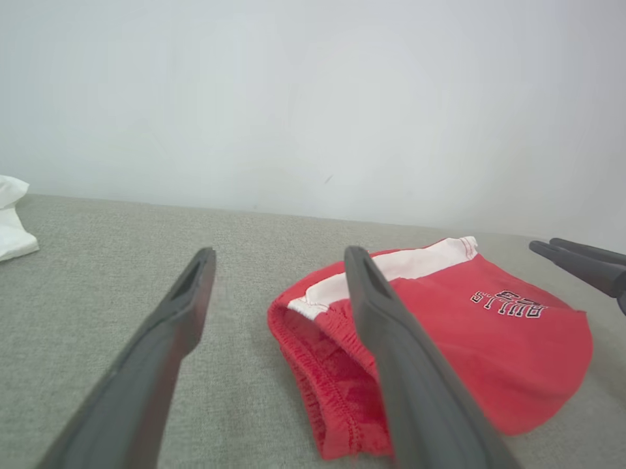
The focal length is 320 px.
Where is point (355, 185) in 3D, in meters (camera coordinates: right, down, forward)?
(0.076, -0.089, 0.586)

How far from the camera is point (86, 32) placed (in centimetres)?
33.4

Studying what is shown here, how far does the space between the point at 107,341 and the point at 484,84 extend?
2.134 feet

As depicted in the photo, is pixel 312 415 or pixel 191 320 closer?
pixel 191 320

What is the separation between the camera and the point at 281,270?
0.918 ft

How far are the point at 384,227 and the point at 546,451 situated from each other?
28.3cm

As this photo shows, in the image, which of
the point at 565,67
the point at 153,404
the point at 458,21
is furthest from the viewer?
the point at 565,67

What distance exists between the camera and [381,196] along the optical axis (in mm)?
620

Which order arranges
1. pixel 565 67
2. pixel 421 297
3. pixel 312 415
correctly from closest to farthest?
pixel 312 415, pixel 421 297, pixel 565 67

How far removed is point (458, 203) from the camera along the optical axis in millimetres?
699

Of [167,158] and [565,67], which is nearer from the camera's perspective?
[167,158]

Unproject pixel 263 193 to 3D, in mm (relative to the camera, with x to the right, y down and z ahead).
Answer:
(-81, -70, 531)

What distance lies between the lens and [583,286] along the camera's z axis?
45.8 cm

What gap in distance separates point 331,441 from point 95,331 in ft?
0.48

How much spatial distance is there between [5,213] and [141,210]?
0.11 m

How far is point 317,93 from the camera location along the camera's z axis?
472 millimetres

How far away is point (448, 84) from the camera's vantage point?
0.54 m

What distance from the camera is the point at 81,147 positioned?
0.40 m

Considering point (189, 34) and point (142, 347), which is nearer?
point (142, 347)

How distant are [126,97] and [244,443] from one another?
1.375 feet

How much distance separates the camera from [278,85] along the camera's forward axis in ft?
1.46

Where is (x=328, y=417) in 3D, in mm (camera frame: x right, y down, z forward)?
(8, 91, 162)

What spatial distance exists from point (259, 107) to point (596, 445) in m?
0.48
